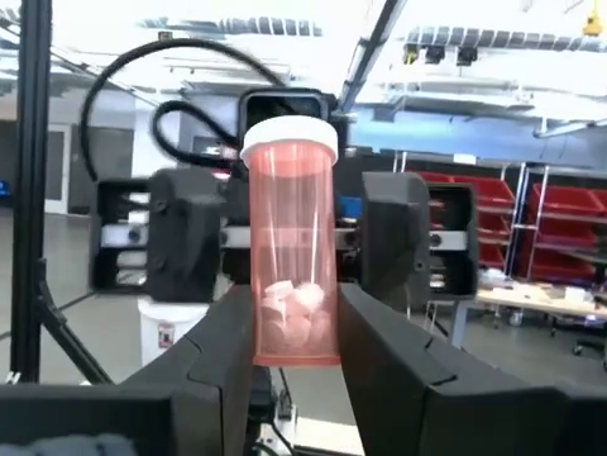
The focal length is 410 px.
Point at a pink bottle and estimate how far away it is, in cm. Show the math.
Position in the image: (288, 156)
Edges: (288, 117), (290, 365)
Apparent span = √((290 − 288)² + (365 − 117)²) = 248 px
Physical span ≈ 6.1 cm
Distance from the camera = focal length × physical span ÷ apparent span = 410 × 6.1 ÷ 248 = 10.1 cm
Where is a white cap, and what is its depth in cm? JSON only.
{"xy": [288, 127], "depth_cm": 10.4}
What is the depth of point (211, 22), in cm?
385.0
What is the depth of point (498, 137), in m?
4.38
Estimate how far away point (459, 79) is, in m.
4.21
